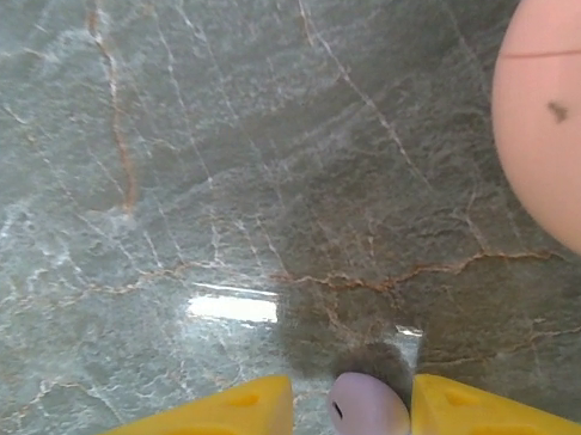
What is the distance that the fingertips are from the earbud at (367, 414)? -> The gap is 0.5 cm.
